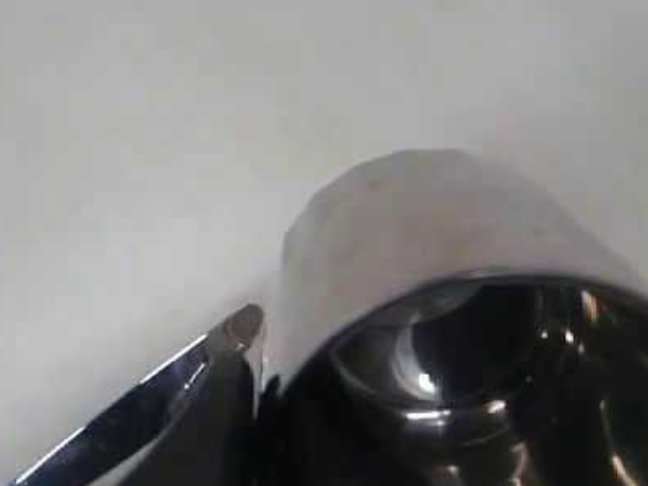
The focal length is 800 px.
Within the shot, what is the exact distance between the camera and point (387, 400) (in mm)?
190

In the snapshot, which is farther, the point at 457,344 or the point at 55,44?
the point at 55,44

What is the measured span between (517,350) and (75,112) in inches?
6.37

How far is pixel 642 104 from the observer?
308 mm

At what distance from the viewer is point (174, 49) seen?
0.273m

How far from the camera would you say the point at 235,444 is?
0.307 ft

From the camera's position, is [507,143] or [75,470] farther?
[507,143]

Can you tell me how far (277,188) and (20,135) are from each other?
0.289 feet

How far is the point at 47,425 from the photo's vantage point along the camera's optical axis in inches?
9.62

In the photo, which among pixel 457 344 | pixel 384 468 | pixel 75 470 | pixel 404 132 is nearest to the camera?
pixel 384 468

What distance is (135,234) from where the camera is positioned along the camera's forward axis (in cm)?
26.0

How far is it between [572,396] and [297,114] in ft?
0.465

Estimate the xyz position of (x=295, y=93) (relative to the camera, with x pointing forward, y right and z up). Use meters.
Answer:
(0.280, -0.010, 0.053)

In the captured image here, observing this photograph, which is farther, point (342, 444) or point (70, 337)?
point (70, 337)

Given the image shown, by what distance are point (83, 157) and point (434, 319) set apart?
135 millimetres

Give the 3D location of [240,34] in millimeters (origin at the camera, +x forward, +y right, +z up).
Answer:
(279, -29, 74)

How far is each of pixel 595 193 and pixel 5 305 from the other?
208 mm

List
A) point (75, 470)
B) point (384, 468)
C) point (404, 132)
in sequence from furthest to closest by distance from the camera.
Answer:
point (404, 132) > point (75, 470) > point (384, 468)

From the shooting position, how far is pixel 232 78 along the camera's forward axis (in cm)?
27.6

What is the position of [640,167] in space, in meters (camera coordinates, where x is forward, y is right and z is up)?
(0.304, 0.114, 0.028)

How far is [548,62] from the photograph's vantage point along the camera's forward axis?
0.303m

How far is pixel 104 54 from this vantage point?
0.875 feet

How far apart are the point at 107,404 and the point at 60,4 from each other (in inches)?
5.36
